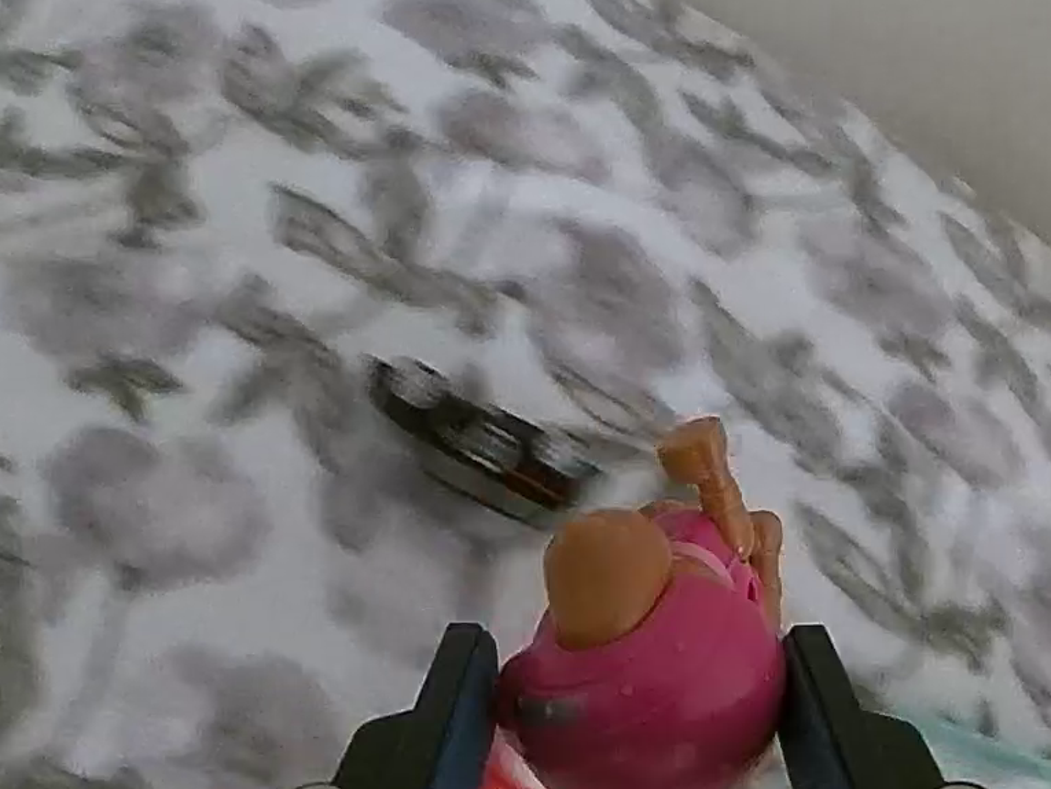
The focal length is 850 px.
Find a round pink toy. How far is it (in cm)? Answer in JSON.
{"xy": [643, 694], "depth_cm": 9.4}
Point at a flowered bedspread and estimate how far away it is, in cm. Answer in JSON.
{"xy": [2, 168], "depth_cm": 22.8}
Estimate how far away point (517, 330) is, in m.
0.273
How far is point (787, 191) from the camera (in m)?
0.351
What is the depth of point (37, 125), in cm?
23.9
